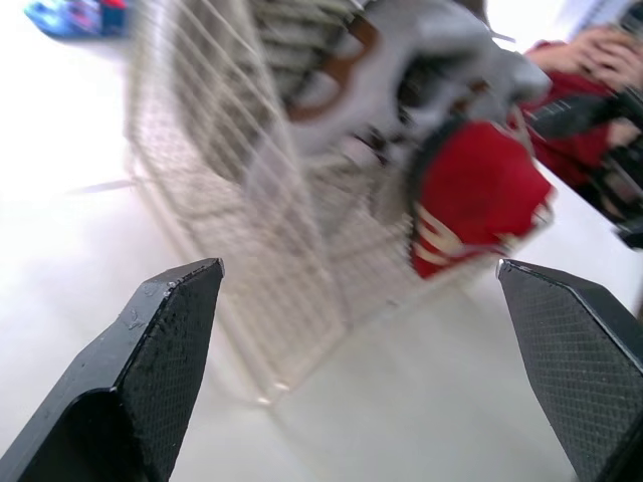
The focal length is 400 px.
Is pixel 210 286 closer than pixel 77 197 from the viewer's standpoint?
Yes

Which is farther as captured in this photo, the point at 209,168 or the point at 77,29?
the point at 77,29

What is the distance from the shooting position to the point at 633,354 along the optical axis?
0.059 meters

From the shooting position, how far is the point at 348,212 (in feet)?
0.759

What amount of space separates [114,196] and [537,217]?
27.9 cm

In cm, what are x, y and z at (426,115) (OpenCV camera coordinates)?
(5.2, -6.3, 19.5)

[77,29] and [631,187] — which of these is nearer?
[631,187]

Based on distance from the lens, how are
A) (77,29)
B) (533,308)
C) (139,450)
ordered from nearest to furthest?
1. (139,450)
2. (533,308)
3. (77,29)

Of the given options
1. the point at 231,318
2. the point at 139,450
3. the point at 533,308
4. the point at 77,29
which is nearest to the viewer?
the point at 139,450

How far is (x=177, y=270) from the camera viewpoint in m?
0.089

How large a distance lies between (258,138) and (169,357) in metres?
0.144

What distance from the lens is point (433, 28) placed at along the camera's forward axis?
0.175 m

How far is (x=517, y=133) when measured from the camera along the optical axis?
281 millimetres

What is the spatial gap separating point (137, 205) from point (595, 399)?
299 mm

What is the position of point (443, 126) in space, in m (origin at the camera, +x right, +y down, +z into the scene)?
(0.063, -0.060, 0.201)

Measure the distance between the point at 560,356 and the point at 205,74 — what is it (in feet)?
0.635

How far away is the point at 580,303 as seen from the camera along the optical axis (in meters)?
0.070

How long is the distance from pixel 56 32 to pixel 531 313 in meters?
0.488

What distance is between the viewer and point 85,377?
0.058 m

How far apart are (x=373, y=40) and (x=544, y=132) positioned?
0.113 meters

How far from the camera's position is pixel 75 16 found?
1.282 feet

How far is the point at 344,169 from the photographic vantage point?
19.1 centimetres

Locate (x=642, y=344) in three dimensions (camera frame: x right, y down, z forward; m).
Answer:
(0.051, 0.016, 0.061)
